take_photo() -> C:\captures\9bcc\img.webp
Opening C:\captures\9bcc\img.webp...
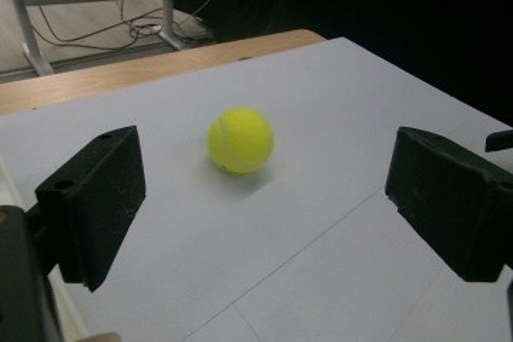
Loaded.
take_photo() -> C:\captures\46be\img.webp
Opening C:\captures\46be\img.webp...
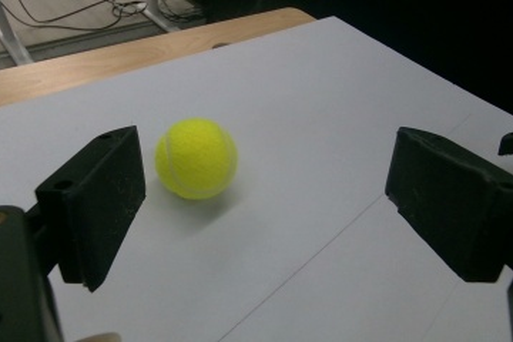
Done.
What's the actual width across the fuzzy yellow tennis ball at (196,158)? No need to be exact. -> approximately 6 centimetres
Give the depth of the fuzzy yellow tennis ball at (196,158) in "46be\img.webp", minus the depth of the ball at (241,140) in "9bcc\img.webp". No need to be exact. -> -6 centimetres
